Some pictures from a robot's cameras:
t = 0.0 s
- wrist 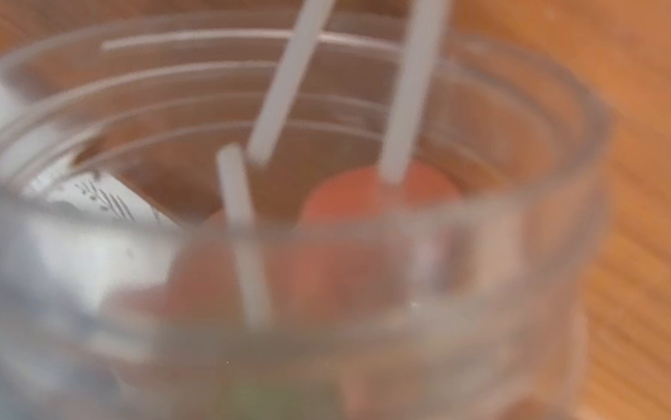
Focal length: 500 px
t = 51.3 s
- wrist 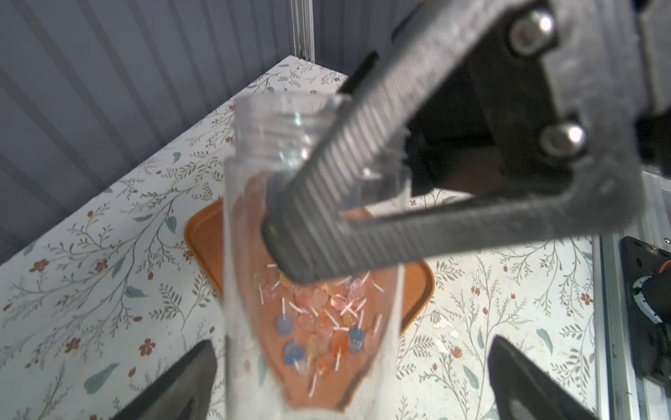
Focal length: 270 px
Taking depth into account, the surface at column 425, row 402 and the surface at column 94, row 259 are 0.447 metres apart.
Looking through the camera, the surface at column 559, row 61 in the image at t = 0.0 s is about 0.077 metres away.
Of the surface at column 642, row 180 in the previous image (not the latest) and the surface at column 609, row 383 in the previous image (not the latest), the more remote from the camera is the surface at column 609, row 383 in the previous image (not the latest).
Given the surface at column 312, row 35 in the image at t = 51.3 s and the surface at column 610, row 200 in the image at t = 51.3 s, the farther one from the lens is the surface at column 312, row 35 in the image at t = 51.3 s.
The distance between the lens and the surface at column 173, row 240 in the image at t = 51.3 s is 0.404 metres.
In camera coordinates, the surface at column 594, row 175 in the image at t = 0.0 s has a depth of 0.084 metres.
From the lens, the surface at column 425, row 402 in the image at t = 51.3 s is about 0.302 metres away.
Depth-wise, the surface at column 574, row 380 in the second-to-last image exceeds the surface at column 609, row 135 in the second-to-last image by 0.036 metres.
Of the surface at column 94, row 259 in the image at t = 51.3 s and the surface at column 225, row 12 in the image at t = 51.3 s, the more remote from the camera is the surface at column 225, row 12 in the image at t = 51.3 s.
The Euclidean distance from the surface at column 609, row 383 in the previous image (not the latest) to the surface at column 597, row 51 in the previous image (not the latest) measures 0.067 metres.
